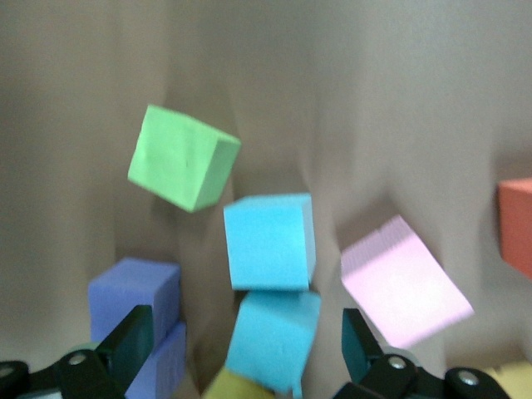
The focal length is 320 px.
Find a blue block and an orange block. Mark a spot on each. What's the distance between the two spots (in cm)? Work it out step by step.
Blue block: pixel (276, 326), depth ≈ 24.1 cm
Orange block: pixel (514, 191), depth ≈ 22.2 cm
Offset across the image ≈ 19.3 cm
Depth offset = 24.1 - 22.2 = 1.9 cm
Total distance = √(offset across the image² + depth offset²) = √(19.3² + 1.9²) = 19.4 cm
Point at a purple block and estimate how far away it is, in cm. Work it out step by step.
Pixel: (135, 282)
Edge pixels: (88, 297), (178, 306)
Apparent size = √((178 - 88)² + (306 - 297)²) = 90 px
Real size ≈ 8.1 cm
Distance from the camera = focal length · real size / apparent size = 320 · 8.1 / 90 = 28.8 cm
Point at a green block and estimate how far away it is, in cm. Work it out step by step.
Pixel: (184, 157)
Edge pixels: (137, 142), (226, 179)
Apparent size = √((226 - 137)² + (179 - 142)²) = 96 px
Real size ≈ 7.8 cm
Distance from the camera = focal length · real size / apparent size = 320 · 7.8 / 96 = 26.0 cm
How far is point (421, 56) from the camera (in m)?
0.24
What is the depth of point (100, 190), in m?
0.32
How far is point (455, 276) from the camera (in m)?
0.26
